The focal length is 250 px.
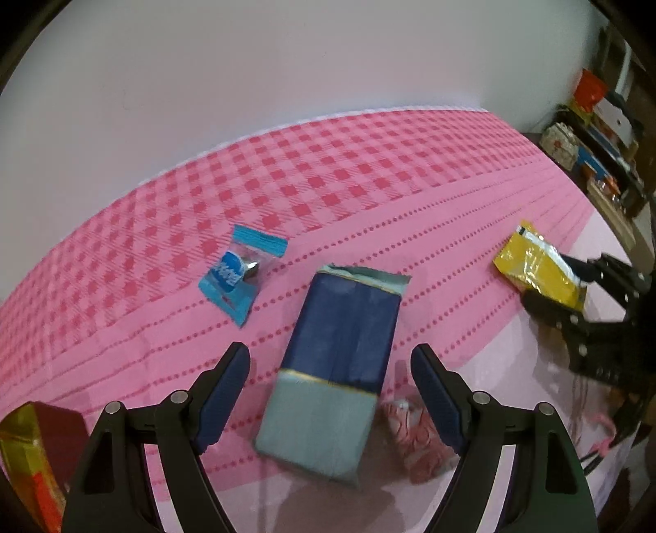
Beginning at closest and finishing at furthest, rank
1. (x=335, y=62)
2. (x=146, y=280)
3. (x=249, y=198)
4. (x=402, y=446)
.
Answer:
(x=402, y=446), (x=146, y=280), (x=249, y=198), (x=335, y=62)

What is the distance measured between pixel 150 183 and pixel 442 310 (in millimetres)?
309

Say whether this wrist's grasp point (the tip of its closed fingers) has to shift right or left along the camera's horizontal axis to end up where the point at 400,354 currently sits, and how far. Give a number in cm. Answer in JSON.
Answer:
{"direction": "right", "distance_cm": 4.2}

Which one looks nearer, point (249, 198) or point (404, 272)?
point (404, 272)

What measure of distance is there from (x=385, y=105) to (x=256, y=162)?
0.732 feet

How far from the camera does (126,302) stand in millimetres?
148

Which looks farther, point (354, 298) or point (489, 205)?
point (489, 205)

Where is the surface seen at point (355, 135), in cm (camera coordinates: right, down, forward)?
(3.1, -16.3, 25.6)

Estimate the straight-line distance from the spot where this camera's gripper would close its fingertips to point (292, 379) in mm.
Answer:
27

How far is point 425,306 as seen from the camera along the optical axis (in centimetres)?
15.4

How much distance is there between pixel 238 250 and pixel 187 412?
10.3 cm

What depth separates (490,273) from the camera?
0.168 m

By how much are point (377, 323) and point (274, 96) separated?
0.268 m

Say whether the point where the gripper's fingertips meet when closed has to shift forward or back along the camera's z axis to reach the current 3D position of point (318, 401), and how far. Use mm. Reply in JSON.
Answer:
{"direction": "back", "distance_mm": 20}

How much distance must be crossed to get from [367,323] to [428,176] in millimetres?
171

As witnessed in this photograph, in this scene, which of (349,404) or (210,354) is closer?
(349,404)

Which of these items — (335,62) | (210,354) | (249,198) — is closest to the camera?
(210,354)

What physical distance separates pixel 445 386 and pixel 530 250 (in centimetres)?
16.2

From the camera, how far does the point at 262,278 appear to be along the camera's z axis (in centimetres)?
16.2

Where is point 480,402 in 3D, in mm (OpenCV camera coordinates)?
(51, 42, 66)

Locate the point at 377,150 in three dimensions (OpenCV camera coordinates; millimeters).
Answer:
(52, -135, 240)

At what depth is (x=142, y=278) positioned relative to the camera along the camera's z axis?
0.158m

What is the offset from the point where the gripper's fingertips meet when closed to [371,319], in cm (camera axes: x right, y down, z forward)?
(2.3, -1.2, 0.3)

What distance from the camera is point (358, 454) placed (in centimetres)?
9.6

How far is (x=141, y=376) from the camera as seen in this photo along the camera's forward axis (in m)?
0.122

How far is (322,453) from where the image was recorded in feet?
0.316

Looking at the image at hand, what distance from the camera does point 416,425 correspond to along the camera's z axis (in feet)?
0.323
